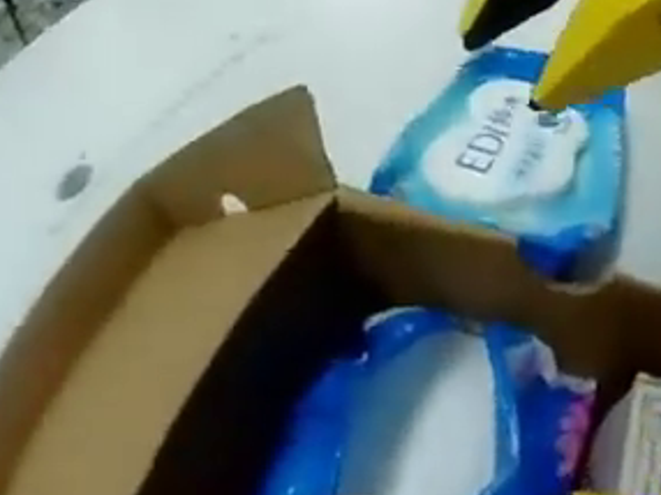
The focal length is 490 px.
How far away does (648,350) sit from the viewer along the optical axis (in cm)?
12.2

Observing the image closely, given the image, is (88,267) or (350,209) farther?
(88,267)

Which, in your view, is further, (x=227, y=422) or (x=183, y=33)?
(x=183, y=33)

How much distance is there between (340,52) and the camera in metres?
0.401

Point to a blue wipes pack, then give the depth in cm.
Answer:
(514, 163), 22.5 cm

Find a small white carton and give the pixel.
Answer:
[652,452]

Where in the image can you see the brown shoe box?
(63, 429)

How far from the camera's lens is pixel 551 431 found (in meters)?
0.127

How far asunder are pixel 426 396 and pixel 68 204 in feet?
1.088

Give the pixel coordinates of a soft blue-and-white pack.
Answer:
(433,486)

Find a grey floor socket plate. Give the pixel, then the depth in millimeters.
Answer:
(72, 176), 379 millimeters

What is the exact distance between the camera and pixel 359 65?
0.379 meters

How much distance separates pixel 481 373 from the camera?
0.483ft

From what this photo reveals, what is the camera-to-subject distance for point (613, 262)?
21.8 cm

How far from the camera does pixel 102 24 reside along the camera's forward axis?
648 millimetres

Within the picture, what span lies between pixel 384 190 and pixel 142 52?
0.434m

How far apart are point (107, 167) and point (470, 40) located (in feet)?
1.057

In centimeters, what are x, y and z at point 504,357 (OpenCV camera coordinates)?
(5.4, 3.4, 14.3)

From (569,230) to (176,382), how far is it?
16.8 centimetres

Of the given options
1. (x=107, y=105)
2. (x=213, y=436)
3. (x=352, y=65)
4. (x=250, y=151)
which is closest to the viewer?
(x=213, y=436)

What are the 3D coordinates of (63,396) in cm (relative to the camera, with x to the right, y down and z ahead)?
(-14.5, 7.0, 22.0)

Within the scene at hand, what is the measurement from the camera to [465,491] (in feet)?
0.409
